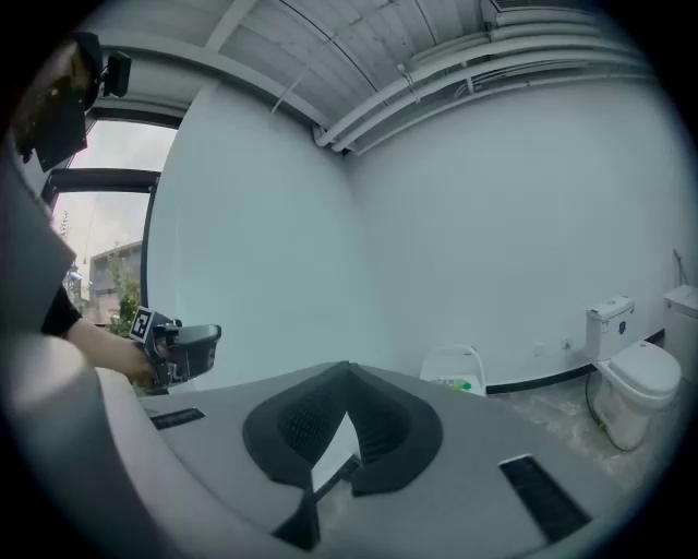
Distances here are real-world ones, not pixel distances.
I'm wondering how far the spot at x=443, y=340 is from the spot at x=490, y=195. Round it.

The distance is about 1.5 m.

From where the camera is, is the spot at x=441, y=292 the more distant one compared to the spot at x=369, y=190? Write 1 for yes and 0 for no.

0

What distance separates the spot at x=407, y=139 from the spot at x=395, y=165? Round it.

My estimate is 0.4 m.

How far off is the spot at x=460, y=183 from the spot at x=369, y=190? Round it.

They're about 1.1 m apart.

